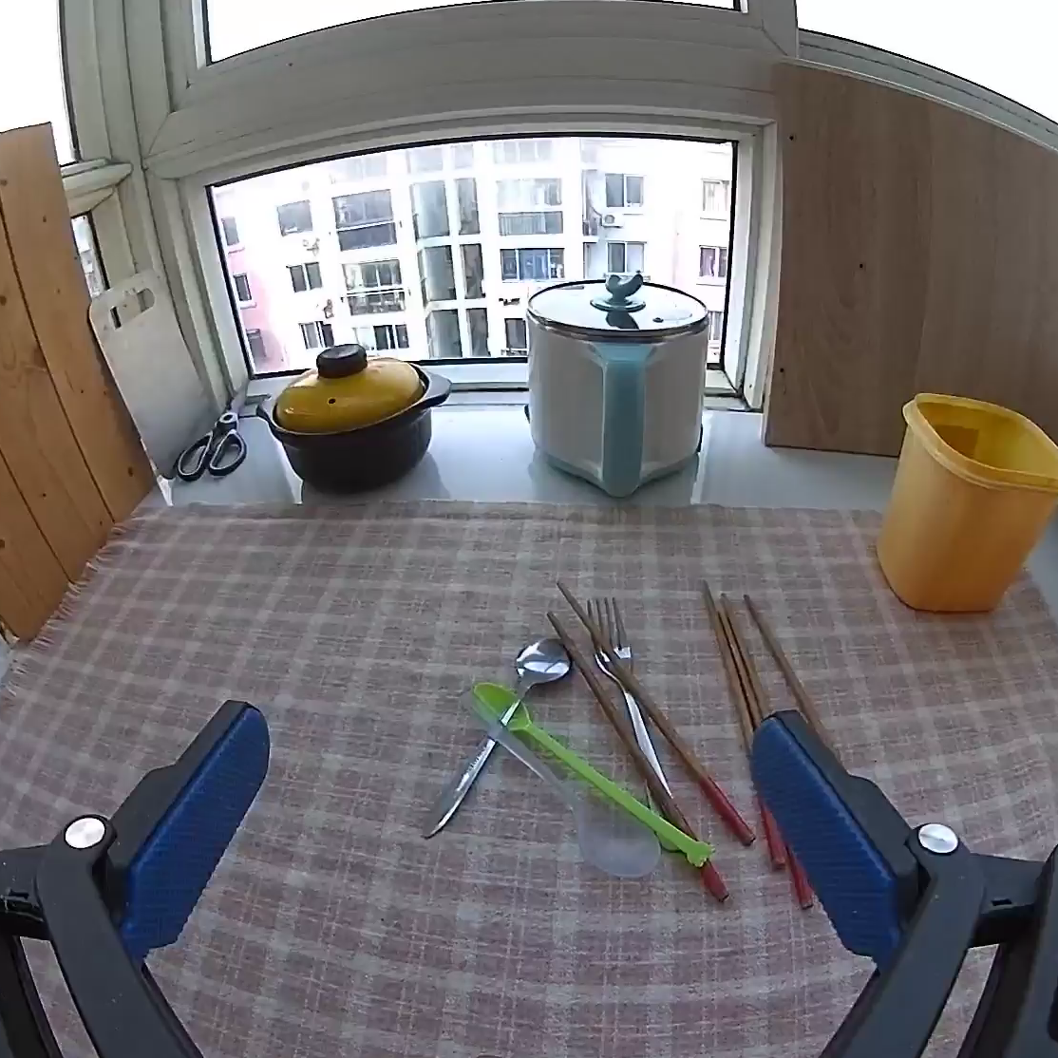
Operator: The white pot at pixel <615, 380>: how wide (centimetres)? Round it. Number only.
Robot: 16
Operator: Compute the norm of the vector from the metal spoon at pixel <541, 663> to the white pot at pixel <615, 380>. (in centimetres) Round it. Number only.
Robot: 21
